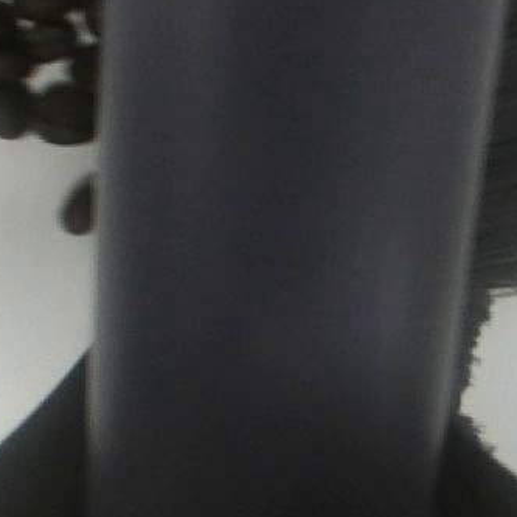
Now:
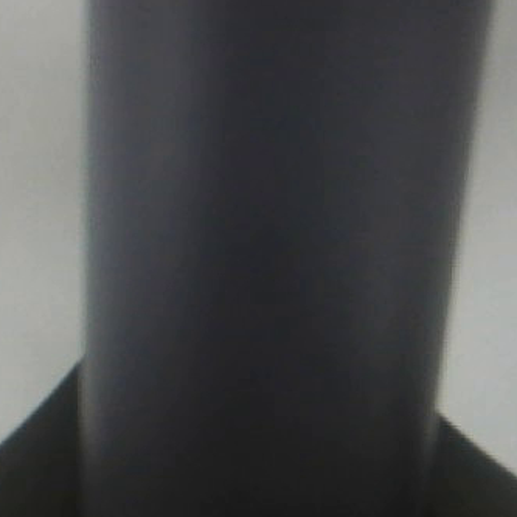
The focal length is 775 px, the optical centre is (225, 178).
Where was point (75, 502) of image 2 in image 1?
on the gripper
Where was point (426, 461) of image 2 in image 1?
on the gripper
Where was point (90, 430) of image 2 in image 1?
on the gripper
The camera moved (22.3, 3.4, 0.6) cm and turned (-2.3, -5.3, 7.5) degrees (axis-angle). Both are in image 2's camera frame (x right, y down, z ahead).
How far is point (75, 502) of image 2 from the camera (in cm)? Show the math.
In image 1: it moves with the camera, so can't triangulate
Depth ≈ 7.2 cm
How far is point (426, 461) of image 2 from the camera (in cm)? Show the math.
In image 1: it moves with the camera, so can't triangulate
Depth ≈ 7.9 cm
